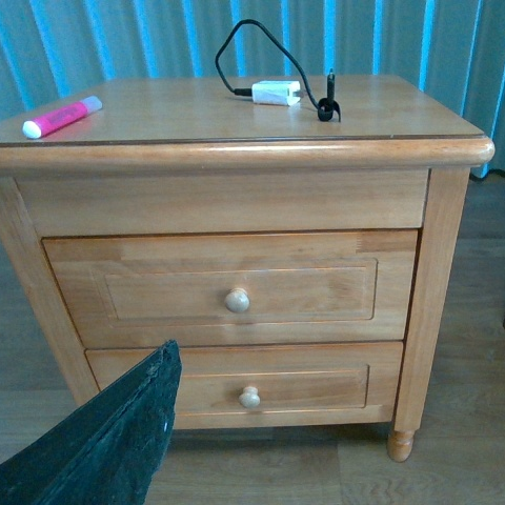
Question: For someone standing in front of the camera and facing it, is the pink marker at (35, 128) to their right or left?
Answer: right

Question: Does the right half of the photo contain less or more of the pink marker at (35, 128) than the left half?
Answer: less

